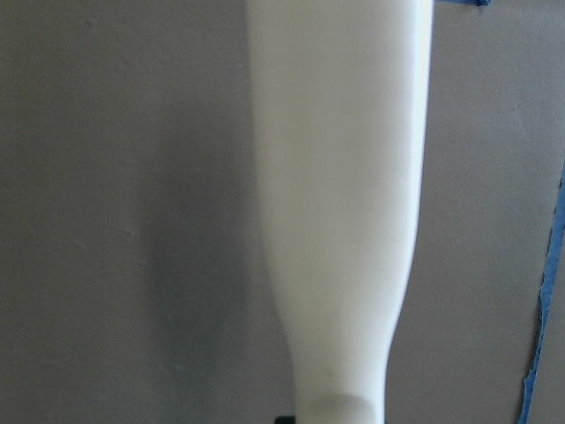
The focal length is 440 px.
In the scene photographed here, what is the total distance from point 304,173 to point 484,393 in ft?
0.97

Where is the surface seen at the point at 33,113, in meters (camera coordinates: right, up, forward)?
(-0.150, 0.059, 0.267)

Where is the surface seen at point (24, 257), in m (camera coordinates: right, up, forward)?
(-0.162, -0.029, 0.282)

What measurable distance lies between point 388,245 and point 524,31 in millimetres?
246

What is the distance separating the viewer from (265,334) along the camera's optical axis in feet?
1.00

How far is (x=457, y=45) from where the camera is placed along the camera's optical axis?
0.28m

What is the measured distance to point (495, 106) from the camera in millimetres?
289

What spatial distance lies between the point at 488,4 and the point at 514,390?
0.27 m

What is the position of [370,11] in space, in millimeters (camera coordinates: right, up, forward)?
(21, 48, 105)

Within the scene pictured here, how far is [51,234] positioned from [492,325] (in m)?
0.31

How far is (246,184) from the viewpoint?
0.29m

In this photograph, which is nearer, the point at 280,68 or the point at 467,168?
the point at 280,68

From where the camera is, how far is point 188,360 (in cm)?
30.4

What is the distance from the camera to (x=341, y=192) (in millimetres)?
110

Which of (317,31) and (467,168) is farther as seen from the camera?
(467,168)

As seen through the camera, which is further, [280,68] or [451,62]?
[451,62]

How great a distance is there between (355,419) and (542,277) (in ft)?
0.85

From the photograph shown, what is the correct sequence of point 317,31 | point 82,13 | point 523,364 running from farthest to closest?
point 523,364 > point 82,13 > point 317,31

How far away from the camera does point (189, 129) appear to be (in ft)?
0.91

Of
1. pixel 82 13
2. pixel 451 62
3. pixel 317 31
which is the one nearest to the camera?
pixel 317 31

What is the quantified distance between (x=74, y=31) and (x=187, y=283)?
16.8 centimetres

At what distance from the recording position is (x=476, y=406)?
0.33 meters

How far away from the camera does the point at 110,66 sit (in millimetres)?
266
